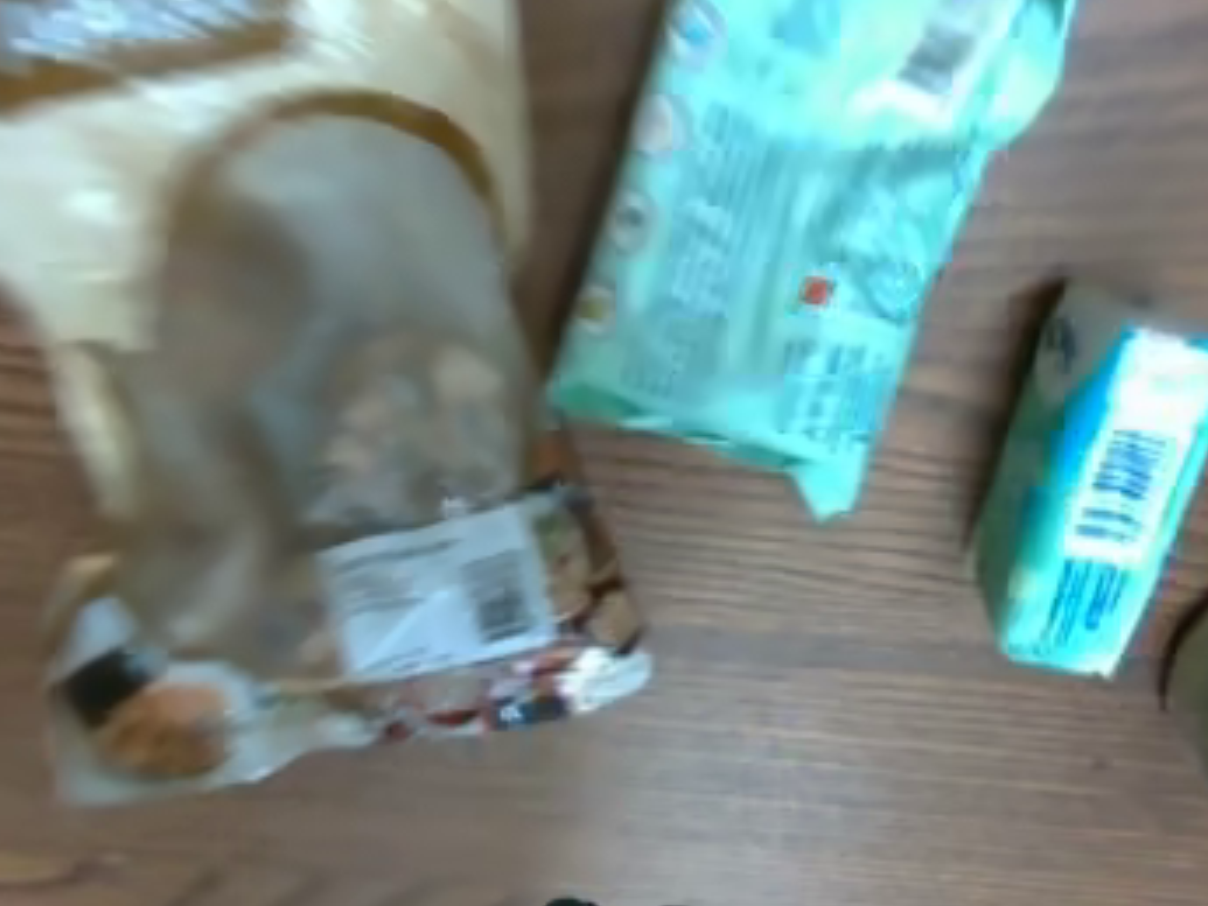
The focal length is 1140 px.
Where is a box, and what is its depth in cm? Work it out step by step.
Pixel: (1104, 484)
Opposite edges: (1020, 664), (1159, 316)
Size in the image = √((1159 − 1020)² + (664 − 316)²) = 375 px
Actual size ≈ 7.5 cm
Distance = focal length × actual size ÷ size in the image = 1140 × 7.5 ÷ 375 = 22.8 cm
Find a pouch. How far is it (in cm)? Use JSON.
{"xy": [828, 187], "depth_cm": 23.0}
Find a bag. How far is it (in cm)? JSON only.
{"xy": [320, 453], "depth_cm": 24.7}
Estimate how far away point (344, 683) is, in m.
0.274
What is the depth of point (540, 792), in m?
0.322
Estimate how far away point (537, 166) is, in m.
0.255
